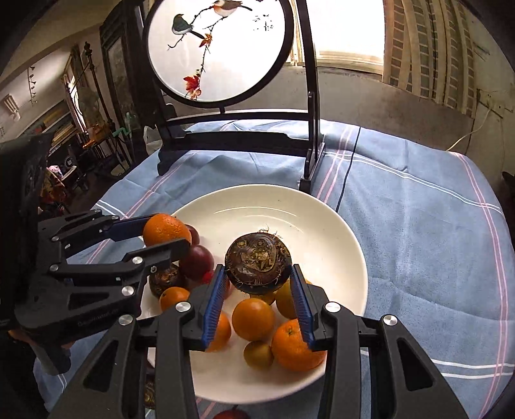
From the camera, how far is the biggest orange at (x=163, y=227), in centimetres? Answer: 14.7 centimetres
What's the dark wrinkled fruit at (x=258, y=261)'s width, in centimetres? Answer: 4.0 centimetres
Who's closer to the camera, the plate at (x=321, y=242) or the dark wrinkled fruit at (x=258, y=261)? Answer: the dark wrinkled fruit
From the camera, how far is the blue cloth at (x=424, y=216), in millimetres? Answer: 225 millimetres
